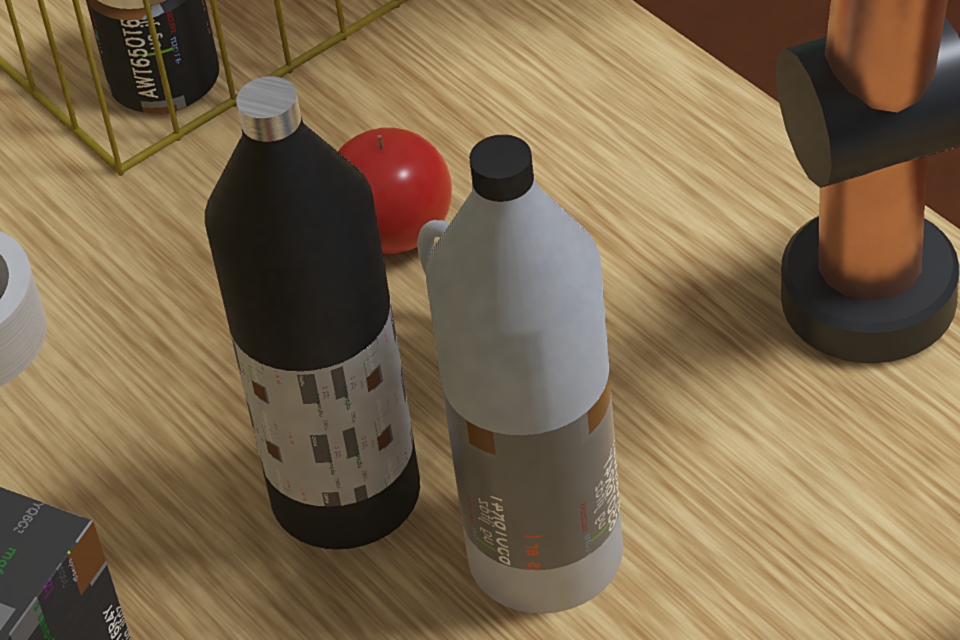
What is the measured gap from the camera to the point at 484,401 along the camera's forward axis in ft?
4.367

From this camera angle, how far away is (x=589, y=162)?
5.554 feet

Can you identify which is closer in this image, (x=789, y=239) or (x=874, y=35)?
(x=874, y=35)

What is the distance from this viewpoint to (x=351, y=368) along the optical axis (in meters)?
1.394

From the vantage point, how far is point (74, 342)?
162.6 centimetres

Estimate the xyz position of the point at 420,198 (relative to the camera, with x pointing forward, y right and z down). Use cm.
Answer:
(160.7, -3.6, -7.4)

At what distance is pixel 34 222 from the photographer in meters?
1.700

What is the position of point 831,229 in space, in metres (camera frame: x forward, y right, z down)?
(1.520, 0.203, -0.052)

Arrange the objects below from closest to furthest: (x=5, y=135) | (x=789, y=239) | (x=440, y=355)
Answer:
(x=440, y=355)
(x=789, y=239)
(x=5, y=135)

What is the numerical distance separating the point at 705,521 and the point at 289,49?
49.5 centimetres

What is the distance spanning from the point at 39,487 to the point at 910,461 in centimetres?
50.8

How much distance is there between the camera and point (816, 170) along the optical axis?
146.4 centimetres

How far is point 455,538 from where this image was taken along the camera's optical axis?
1499 mm

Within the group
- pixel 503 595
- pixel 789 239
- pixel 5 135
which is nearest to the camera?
pixel 503 595

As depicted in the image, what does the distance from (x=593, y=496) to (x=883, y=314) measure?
0.242 m

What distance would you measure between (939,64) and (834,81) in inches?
2.33

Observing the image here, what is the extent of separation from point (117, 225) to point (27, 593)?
1.476ft

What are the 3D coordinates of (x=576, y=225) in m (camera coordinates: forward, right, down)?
(1.307, 0.048, -0.047)

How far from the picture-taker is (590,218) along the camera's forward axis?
65.33 inches

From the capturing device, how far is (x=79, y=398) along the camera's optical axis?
62.80 inches

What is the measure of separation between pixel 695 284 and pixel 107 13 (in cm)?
41.9

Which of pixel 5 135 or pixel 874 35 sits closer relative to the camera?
pixel 874 35
